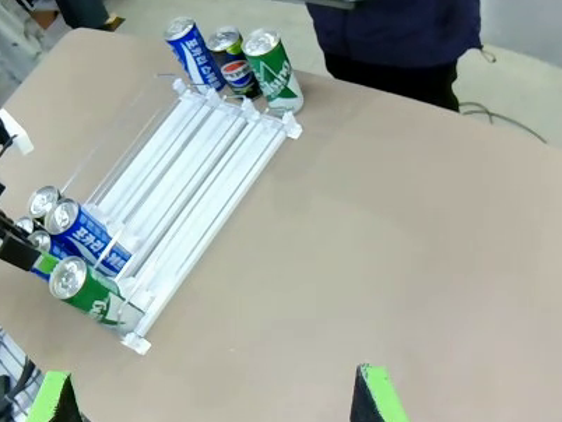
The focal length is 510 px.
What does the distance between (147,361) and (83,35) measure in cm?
80.4

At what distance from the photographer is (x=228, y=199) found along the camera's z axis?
692 millimetres

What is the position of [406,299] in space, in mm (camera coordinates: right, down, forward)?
(142, 99, 558)

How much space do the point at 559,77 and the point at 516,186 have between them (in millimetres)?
1436

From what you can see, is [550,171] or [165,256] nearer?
[550,171]

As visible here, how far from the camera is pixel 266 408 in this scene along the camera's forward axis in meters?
0.541

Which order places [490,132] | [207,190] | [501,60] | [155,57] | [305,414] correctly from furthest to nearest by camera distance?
[501,60], [155,57], [207,190], [490,132], [305,414]

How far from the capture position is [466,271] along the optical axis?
55.3 cm

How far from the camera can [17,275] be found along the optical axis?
2.473ft

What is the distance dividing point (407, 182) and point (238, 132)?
0.264 metres

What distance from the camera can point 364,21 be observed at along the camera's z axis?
33.34 inches

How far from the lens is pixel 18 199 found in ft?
2.774

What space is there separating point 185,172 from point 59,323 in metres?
0.291

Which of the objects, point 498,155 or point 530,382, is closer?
point 530,382

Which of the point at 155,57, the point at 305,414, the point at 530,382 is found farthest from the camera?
the point at 155,57

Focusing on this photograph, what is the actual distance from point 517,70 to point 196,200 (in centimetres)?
156.8

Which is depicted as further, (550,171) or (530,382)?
(550,171)

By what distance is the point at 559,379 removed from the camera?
0.463 metres

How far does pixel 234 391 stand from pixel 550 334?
0.361 metres

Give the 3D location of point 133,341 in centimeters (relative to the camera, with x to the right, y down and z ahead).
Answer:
(-18.6, 16.8, 61.7)

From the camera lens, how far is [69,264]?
1.765ft

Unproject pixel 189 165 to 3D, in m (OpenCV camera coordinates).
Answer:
(-0.135, -0.068, 0.743)

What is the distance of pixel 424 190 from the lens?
618 millimetres
